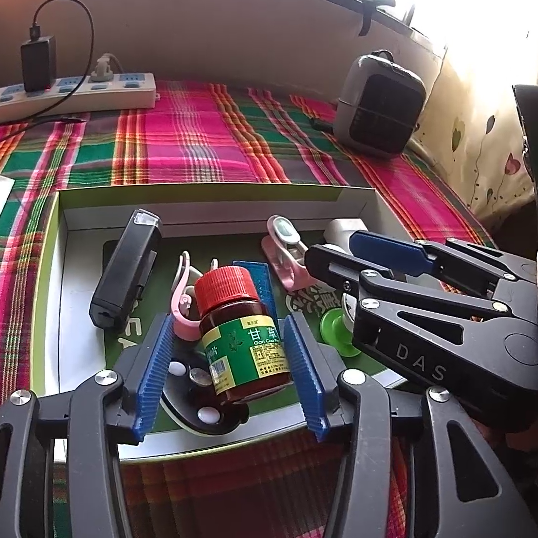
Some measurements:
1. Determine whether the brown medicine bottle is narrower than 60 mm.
Yes.
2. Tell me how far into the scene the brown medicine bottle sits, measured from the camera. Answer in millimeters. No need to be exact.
Estimated at 110 mm.
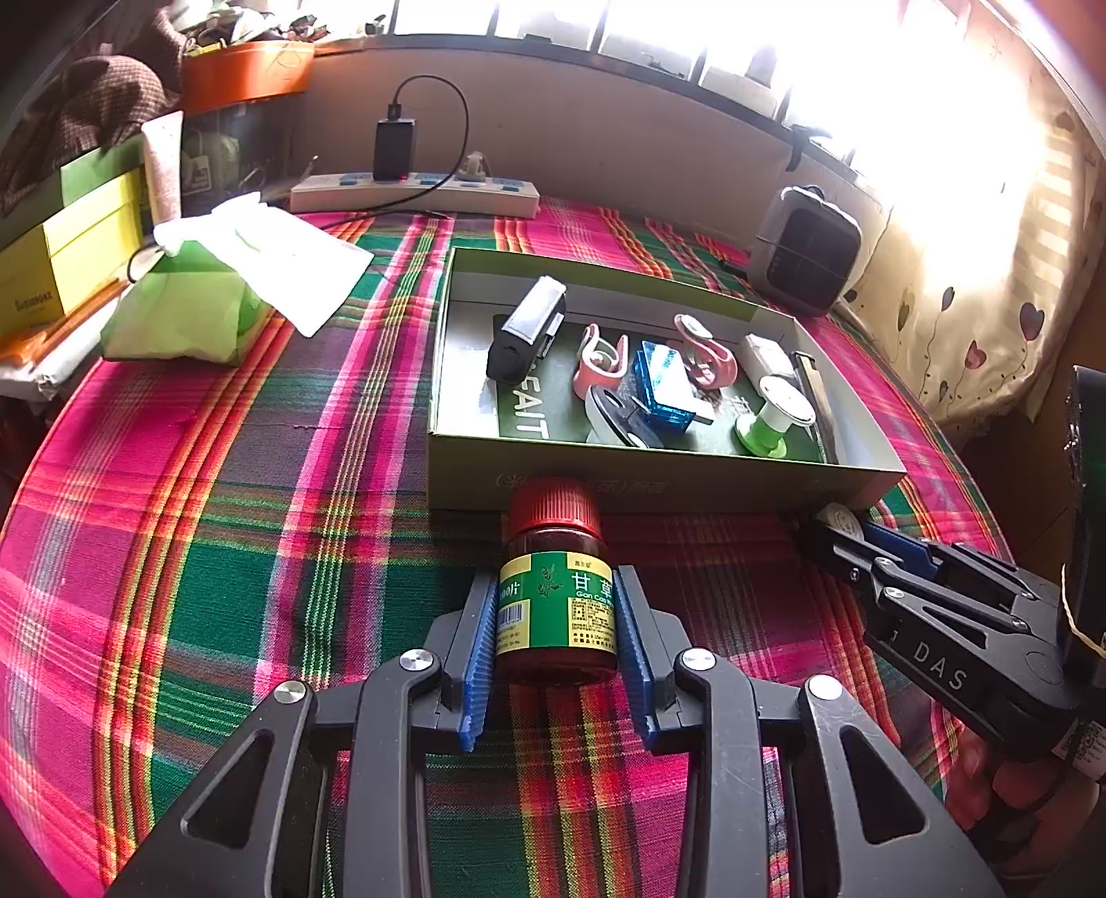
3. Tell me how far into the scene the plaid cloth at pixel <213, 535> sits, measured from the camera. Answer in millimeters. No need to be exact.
Estimated at 113 mm.
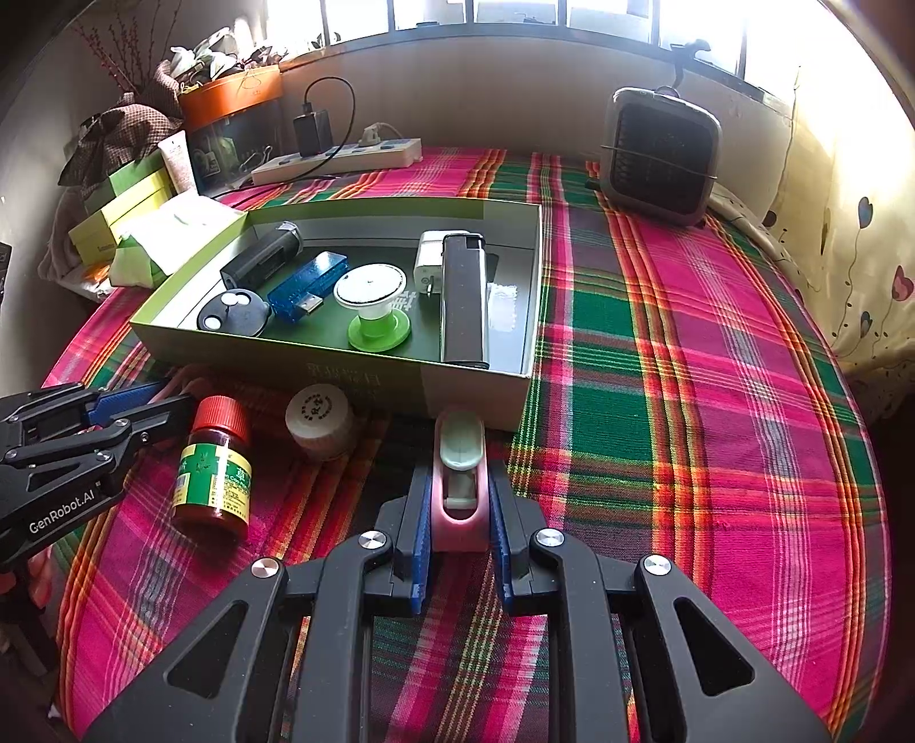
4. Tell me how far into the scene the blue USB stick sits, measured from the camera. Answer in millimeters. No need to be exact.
Estimated at 190 mm.
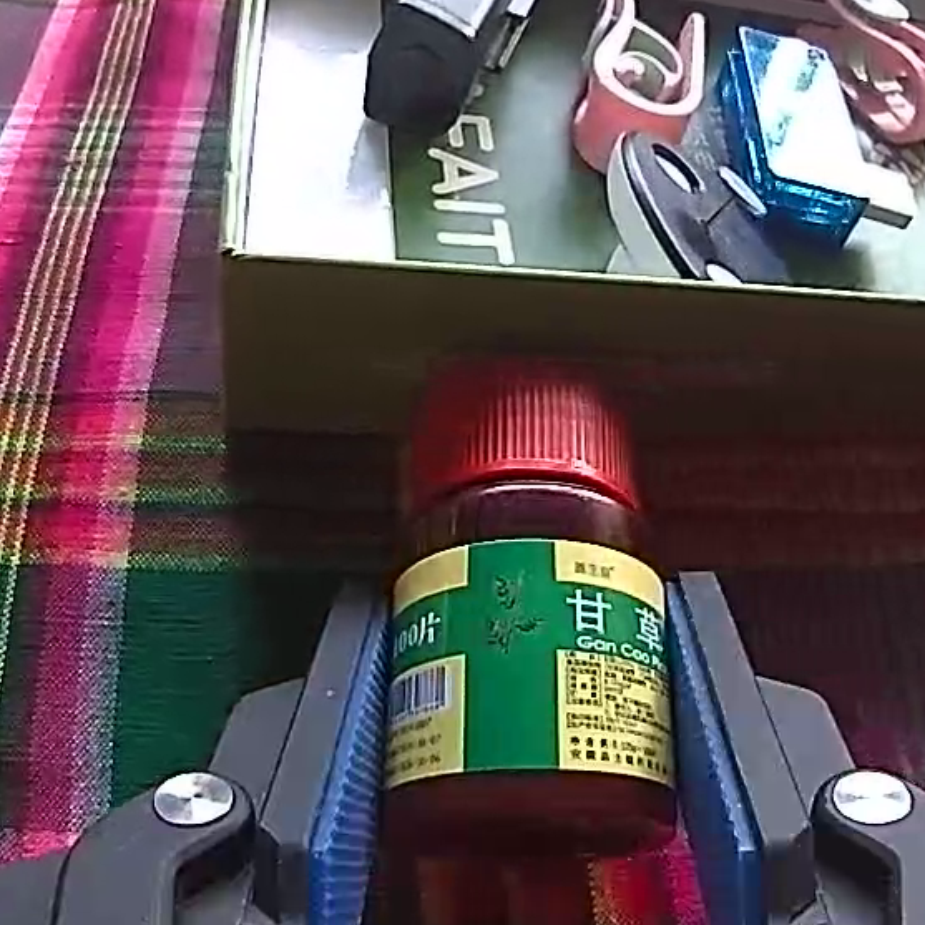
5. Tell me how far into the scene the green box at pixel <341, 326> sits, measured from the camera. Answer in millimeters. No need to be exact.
Estimated at 126 mm.
